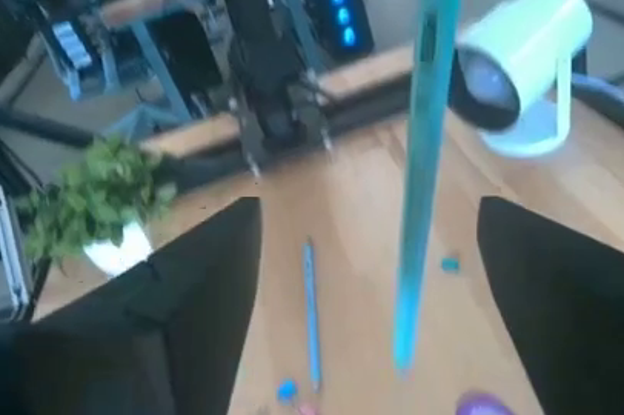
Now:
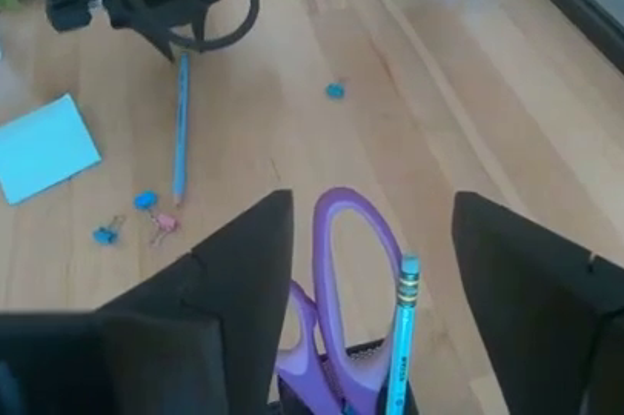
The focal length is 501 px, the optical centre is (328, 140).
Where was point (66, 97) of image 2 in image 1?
hidden
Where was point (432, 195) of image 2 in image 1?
hidden
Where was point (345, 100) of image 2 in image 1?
[461, 274]
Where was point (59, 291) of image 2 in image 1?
out of view
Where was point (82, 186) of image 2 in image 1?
hidden
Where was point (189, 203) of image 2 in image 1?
[327, 391]
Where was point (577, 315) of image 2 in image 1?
on the gripper
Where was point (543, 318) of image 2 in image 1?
on the gripper
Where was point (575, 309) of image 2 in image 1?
on the gripper
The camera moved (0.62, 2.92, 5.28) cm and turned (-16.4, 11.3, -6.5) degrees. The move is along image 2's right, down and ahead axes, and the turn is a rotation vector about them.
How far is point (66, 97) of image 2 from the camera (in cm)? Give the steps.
In image 1: hidden, so can't triangulate
Estimated depth ~ 44.3 cm
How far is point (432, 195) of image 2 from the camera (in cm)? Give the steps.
In image 1: hidden, so can't triangulate
Estimated depth ~ 37.6 cm
